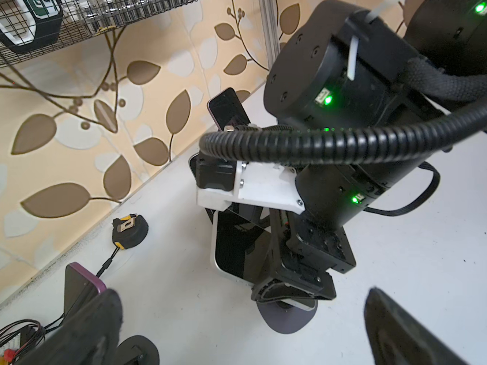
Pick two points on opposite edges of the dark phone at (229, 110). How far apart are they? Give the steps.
True size ≈ 6.7 cm
Edges: (213, 119), (241, 104)
Apparent size = sqrt((241 - 213)^2 + (119 - 104)^2) = 32 px
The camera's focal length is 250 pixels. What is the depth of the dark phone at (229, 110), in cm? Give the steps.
Distance = focal length * true size / apparent size = 250 * 6.7 / 32 = 52.3 cm
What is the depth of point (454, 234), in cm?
35.5
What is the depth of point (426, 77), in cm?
12.7
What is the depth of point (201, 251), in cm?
43.6
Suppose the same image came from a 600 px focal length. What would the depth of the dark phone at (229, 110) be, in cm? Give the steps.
Distance = focal length * true size / apparent size = 600 * 6.7 / 32 = 125.6 cm
